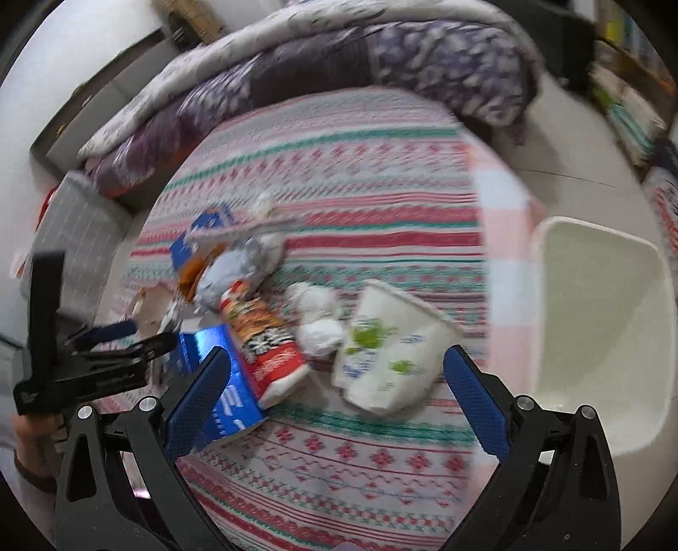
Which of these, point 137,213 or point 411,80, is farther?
point 137,213

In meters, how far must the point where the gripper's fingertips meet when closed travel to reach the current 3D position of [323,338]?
0.059

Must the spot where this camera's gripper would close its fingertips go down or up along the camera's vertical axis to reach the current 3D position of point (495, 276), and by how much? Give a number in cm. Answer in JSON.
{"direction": "up", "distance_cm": 3.7}

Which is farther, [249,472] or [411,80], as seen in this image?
[411,80]

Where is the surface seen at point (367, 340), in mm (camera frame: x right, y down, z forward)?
(19, 43, 173)

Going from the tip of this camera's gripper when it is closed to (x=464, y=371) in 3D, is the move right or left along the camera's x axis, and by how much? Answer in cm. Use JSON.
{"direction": "right", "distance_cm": 4.7}

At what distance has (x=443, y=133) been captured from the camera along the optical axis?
0.268m

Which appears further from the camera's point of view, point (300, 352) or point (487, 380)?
point (300, 352)

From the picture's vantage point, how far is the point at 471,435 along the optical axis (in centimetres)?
15.2

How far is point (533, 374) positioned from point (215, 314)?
0.294 meters

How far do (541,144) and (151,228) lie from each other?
0.987m

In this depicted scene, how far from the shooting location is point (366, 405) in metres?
0.160

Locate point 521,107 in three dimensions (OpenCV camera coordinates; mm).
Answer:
(329, -307, 311)

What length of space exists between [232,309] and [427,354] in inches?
6.01

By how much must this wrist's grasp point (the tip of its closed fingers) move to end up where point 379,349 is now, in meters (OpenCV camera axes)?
(0.026, 0.012, 0.041)

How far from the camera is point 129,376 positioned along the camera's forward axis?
13.4 cm

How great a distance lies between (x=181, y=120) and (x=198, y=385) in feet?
2.412

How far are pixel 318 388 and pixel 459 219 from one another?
198 millimetres

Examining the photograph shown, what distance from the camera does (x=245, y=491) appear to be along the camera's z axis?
17.9 cm

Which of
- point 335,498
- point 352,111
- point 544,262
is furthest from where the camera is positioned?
point 352,111

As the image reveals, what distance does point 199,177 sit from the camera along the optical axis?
0.402 m

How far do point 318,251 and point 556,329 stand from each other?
0.780 feet

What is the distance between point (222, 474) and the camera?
192 millimetres

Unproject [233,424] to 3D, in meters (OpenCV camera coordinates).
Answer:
(-0.089, 0.125, 0.182)

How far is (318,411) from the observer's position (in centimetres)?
19.9

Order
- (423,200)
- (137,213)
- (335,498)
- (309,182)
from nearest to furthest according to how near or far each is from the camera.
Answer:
(335,498), (423,200), (309,182), (137,213)

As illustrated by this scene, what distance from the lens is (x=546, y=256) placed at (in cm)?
18.5
